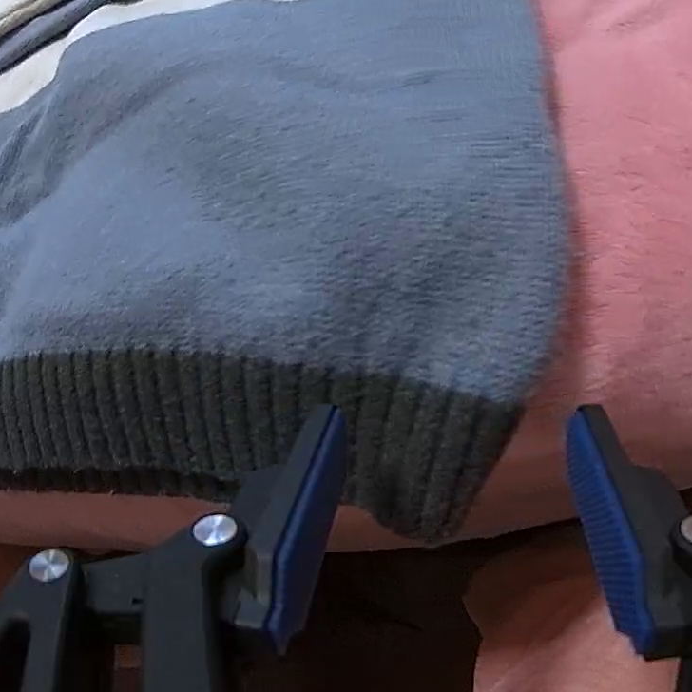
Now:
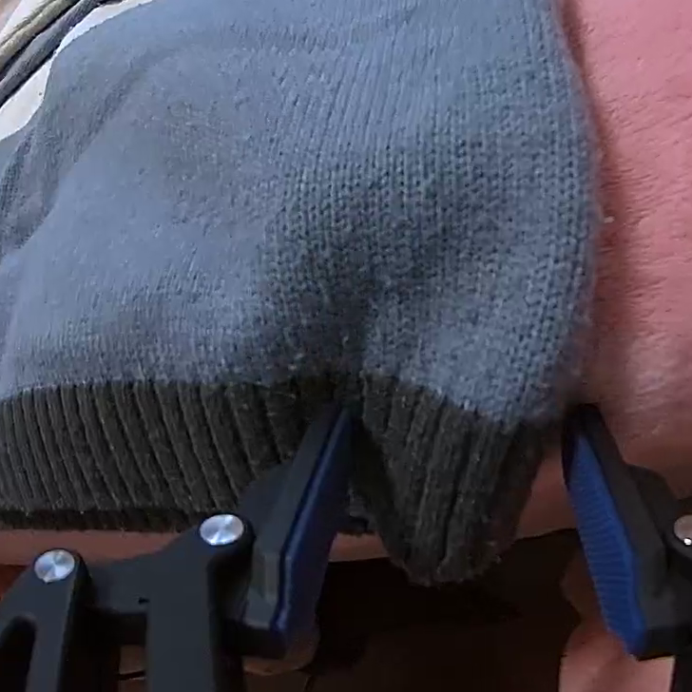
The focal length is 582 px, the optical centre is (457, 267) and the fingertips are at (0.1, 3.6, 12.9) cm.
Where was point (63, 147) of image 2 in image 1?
[74, 134]
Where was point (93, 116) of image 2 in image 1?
[113, 110]
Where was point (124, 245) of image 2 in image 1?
[156, 232]
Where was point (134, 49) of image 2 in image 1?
[165, 58]
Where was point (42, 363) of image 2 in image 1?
[57, 329]
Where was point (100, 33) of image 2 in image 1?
[121, 33]
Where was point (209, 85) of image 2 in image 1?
[252, 106]
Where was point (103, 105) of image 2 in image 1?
[126, 102]
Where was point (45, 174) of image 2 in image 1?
[50, 156]
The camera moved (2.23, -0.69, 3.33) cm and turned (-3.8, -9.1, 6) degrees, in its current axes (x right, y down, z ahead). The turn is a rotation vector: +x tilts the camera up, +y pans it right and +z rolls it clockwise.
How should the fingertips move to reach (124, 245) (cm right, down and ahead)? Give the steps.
In image 1: (156, 232)
Lens distortion: large, but it has little effect on this depth
With the camera's turn undone = (156, 232) rotated by (3.8, 9.1, -6) degrees = (260, 222)
Shift in x = 260 - 124 = 136 px
Pixels from centre = 260 - 457 = -197 px
Depth = (focal length * move right - pixels from centre * move ahead) / shift = (582 * 2.23 - (-197) * 3.33) / 136 = (1297.86 - (-656.01)) / 136 = 1953.87 / 136 = 14.4 cm
Right of the camera ~ -9.4 cm
Down from the camera ~ -0.6 cm
Offset = (right, down, depth) - fingertips = (-9.4, -0.6, 14.4) - (0.1, 3.6, 12.9) = (-9.5, -4.2, 1.5) cm
If I closed now, would that point be between the fingertips? no
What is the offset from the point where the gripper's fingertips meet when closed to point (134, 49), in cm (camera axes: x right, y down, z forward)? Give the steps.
In image 1: (165, 58)
Lens distortion: large, but it has little effect on this depth
With the camera's turn undone = (165, 58) rotated by (3.8, 9.1, -6) degrees = (247, 55)
Shift in x = 247 - 134 = 113 px
Pixels from centre = 247 - 457 = -210 px
Depth = (focal length * move right - pixels from centre * move ahead) / shift = (582 * 2.23 - (-210) * 3.33) / 113 = (1297.86 - (-699.3)) / 113 = 1997.16 / 113 = 17.7 cm
Right of the camera ~ -11.8 cm
Down from the camera ~ -7.9 cm
Offset = (right, down, depth) - fingertips = (-11.8, -7.9, 17.7) - (0.1, 3.6, 12.9) = (-11.9, -11.5, 4.8) cm
If I closed now, would that point be between the fingertips? no
